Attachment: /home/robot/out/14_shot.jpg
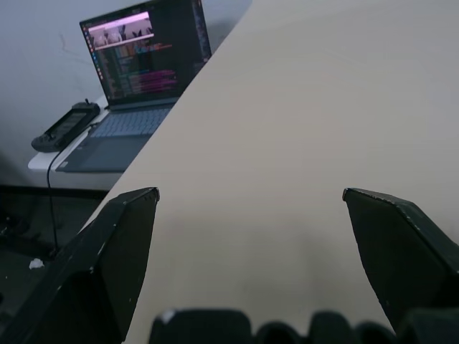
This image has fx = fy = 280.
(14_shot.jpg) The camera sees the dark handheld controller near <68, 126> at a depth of 805 mm.
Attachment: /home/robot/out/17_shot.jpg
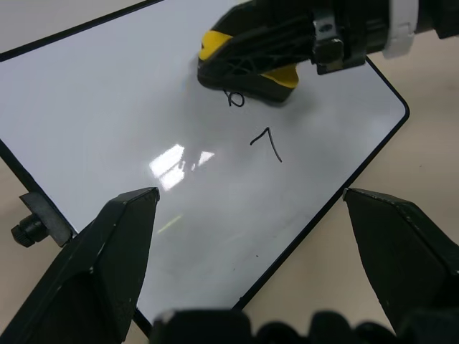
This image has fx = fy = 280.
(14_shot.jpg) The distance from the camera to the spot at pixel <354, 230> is 99 mm.
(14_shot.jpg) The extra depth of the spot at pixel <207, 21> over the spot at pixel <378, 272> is 681 mm.
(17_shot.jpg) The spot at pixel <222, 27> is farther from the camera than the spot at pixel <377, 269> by 97 mm.
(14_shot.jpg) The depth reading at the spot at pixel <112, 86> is 844 mm.
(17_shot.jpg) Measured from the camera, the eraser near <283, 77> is 188 mm away.
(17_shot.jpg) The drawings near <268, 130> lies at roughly 207 mm from the camera.
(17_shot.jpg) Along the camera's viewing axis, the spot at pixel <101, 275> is 60 mm out.
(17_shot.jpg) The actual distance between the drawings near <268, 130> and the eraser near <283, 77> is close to 39 mm.
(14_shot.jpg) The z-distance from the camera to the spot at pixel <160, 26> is 741 mm.
